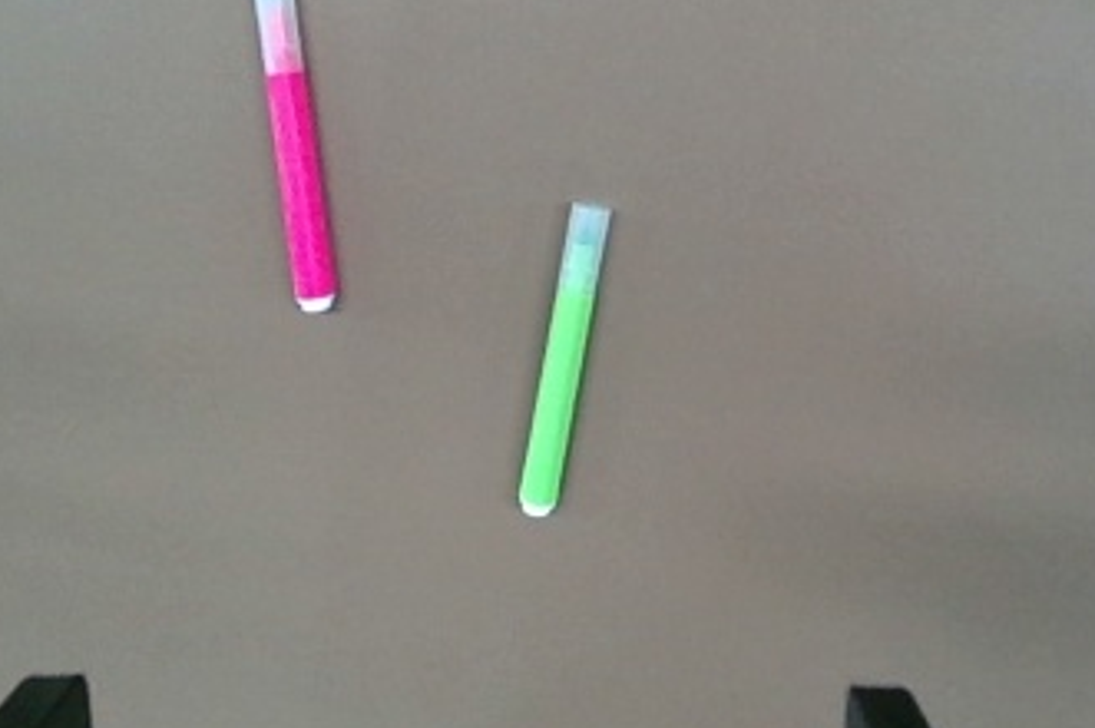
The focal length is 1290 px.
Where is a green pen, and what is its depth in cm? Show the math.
Position in the image: (593, 220)
Edges: (535, 515), (591, 206)
Apparent span = √((591 − 535)² + (515 − 206)²) = 314 px
Physical span ≈ 13.3 cm
Depth = focal length × physical span / apparent span = 1290 × 13.3 / 314 = 54.6 cm
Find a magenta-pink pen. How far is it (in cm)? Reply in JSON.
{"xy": [306, 220], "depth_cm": 51.6}
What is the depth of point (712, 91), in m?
0.506
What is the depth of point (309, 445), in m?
0.546
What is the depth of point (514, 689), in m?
0.561
